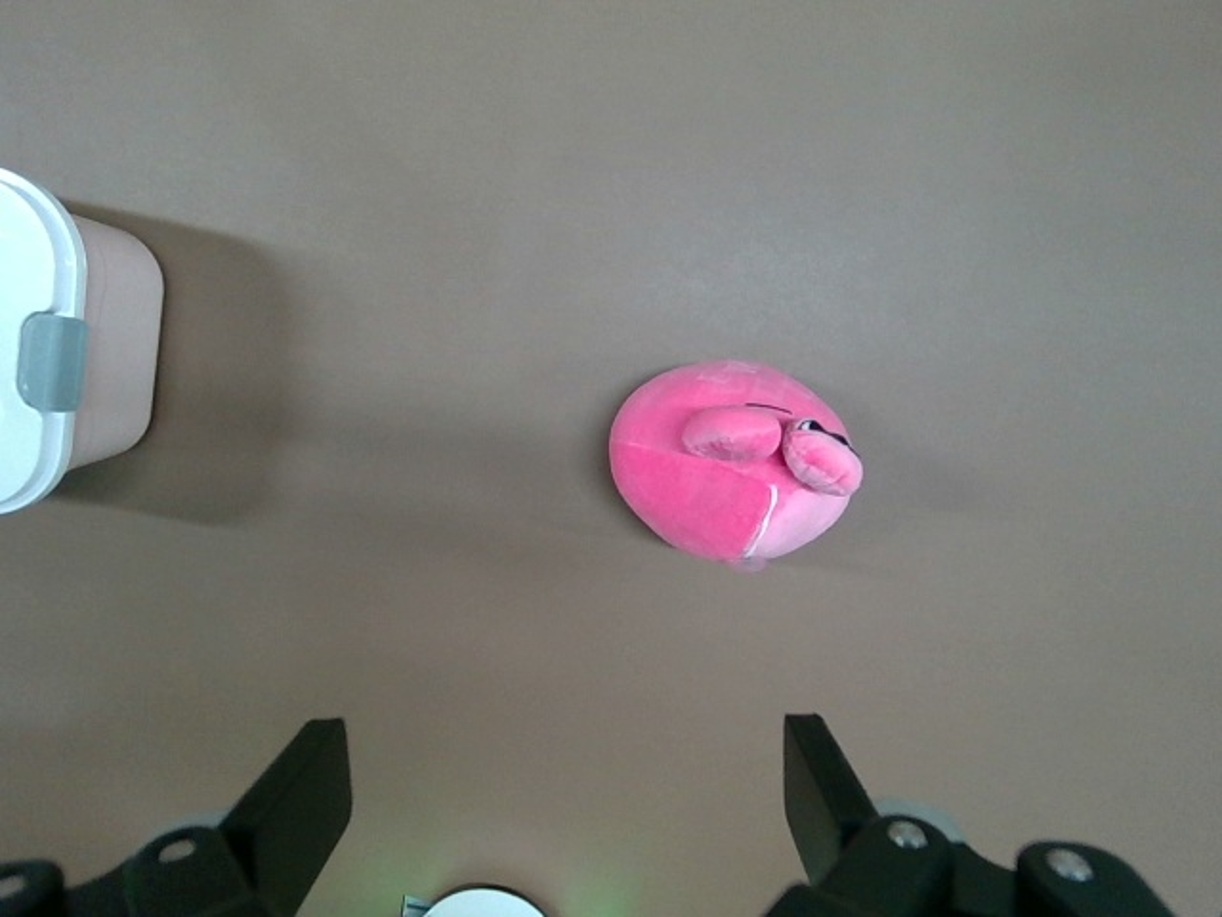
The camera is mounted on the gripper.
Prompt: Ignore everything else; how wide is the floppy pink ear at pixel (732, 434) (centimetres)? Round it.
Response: Best guess: 3 centimetres.

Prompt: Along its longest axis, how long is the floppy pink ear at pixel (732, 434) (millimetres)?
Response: Around 62 millimetres, longest side.

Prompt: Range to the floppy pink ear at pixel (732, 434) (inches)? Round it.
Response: Estimated at 18 inches.

